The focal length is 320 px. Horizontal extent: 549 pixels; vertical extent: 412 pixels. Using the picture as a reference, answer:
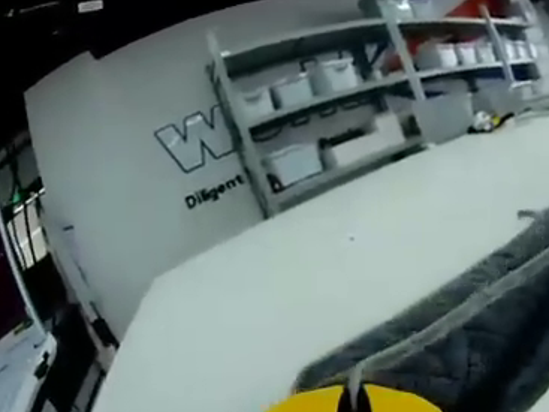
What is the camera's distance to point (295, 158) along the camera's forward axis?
2445 mm

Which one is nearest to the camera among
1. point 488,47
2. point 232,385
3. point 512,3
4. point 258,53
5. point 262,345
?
point 232,385

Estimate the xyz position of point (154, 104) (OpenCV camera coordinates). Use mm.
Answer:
(-1080, -895, 2558)

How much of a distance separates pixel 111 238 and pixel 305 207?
80.22 inches

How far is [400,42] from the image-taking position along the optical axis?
7.664 feet

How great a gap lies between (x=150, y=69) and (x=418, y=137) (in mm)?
2467

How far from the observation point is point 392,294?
0.982 ft

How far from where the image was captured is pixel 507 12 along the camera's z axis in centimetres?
326.7

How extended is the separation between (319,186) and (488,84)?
9.252ft

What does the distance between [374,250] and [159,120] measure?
101.04 inches

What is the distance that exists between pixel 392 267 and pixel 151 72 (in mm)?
2840

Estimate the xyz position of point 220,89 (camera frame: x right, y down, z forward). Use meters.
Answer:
(-0.506, -1.013, 2.632)

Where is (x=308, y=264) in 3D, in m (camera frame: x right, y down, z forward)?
(0.055, 0.094, 0.505)

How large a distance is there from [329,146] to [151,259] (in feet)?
6.15

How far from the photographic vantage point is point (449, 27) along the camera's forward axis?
276.0 centimetres

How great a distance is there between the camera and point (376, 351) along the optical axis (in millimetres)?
220

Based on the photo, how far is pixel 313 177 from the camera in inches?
94.00

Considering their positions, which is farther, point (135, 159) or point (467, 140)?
point (135, 159)

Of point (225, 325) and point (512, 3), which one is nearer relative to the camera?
point (225, 325)

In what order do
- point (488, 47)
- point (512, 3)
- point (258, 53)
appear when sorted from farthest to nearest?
1. point (512, 3)
2. point (488, 47)
3. point (258, 53)

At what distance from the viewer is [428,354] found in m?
0.18

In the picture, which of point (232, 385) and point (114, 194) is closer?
point (232, 385)

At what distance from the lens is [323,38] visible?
2.44 meters
